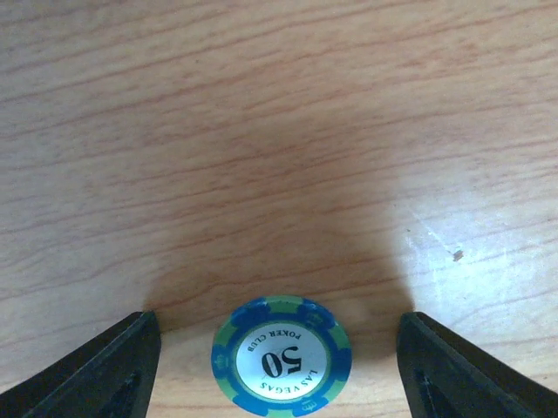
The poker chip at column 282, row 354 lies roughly 0.6 cm from the fingertips.
